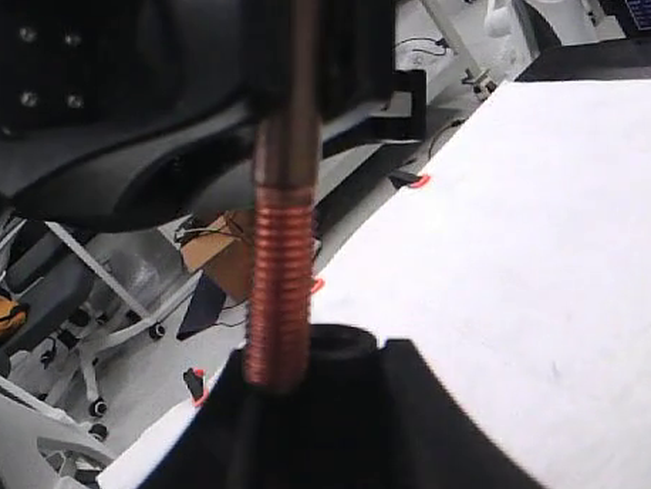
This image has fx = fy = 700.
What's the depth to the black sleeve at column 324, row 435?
0.102 meters.
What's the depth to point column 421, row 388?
0.102 meters.
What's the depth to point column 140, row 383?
2.162 meters.
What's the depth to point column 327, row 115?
0.094 meters.
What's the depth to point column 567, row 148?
0.591 meters.
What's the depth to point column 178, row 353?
2.145 meters.
